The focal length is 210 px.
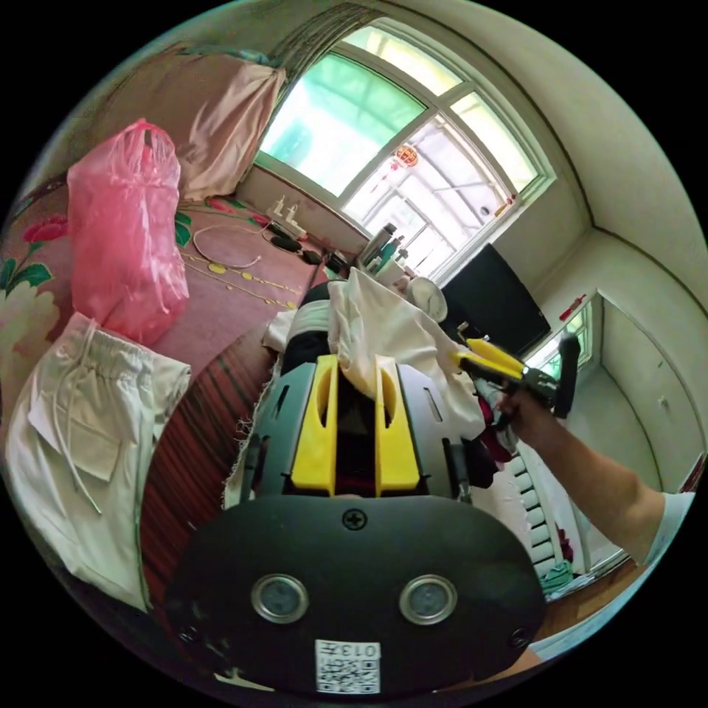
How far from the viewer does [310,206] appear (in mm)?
1453

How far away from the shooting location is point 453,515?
45 mm

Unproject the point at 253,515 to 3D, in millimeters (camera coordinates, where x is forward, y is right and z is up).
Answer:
(44, -29, -43)

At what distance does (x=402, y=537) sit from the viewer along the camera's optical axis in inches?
1.62

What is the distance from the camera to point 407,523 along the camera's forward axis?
4.4 cm

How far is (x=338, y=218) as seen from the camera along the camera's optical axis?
1.554m

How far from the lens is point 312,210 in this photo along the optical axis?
1.483 m

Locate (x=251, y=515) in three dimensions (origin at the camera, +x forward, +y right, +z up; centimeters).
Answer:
(4.4, -3.0, -4.3)

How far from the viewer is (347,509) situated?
0.048 meters

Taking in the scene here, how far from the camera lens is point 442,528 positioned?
0.139 ft

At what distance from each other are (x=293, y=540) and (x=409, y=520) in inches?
1.23

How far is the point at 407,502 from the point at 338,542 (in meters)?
0.022

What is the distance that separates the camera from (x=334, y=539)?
4.1 centimetres

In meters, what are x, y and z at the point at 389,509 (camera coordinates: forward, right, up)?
(0.048, 0.009, -0.041)
